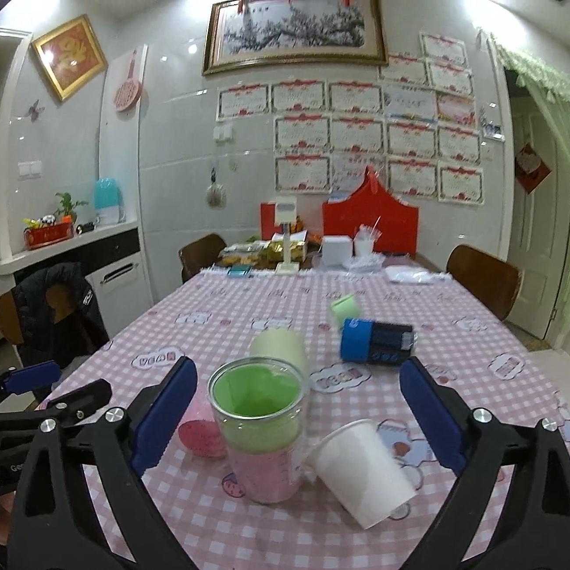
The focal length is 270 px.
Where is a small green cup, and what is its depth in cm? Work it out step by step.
Location: (344, 307)
Edge pixels: (334, 316), (358, 304)
Size in the image = sqrt((358 - 334)^2 + (316 - 304)^2) = 27 px
Real size: about 5.1 cm
Depth = focal length * real size / size in the image = 270 * 5.1 / 27 = 51.0 cm
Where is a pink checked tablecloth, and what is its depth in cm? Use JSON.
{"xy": [496, 395], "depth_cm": 29.6}
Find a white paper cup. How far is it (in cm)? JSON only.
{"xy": [364, 472], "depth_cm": 17.4}
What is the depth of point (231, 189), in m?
1.309
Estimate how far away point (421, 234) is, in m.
1.273
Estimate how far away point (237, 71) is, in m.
1.076
